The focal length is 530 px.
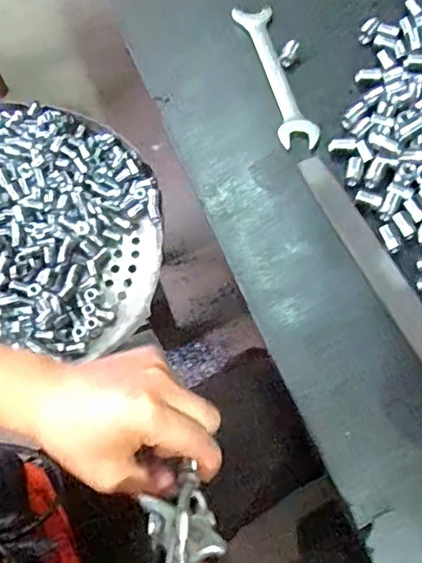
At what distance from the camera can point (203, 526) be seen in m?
0.449

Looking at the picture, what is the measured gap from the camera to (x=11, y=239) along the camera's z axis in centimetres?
63.6

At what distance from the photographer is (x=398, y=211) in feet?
1.341

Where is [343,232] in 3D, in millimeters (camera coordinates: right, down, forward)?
(104, -39, 414)

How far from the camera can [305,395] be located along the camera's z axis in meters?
0.381

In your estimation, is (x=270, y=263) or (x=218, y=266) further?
(x=218, y=266)

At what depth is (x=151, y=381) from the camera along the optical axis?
1.010 ft

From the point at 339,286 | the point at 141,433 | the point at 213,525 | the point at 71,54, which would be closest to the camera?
the point at 141,433

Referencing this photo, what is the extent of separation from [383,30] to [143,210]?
34.1cm

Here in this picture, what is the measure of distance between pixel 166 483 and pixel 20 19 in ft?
4.787

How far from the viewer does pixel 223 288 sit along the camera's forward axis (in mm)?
1037

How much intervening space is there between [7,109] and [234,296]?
512 millimetres

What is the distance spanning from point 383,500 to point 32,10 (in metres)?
1.496

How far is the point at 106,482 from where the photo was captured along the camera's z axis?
12.36 inches

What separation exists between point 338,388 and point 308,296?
6.9 centimetres

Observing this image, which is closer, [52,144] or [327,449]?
[327,449]

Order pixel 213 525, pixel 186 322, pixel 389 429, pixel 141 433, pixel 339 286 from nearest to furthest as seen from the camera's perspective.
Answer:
pixel 141 433 < pixel 389 429 < pixel 339 286 < pixel 213 525 < pixel 186 322

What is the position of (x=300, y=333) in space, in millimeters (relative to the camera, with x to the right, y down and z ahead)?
(66, 37, 392)

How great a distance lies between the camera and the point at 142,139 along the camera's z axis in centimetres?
117.2

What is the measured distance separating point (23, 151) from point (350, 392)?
48.8 centimetres

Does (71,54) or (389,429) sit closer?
(389,429)

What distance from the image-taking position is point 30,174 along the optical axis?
648 mm

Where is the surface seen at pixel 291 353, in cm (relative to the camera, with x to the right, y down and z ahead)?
(5.9, 5.1, 38.9)
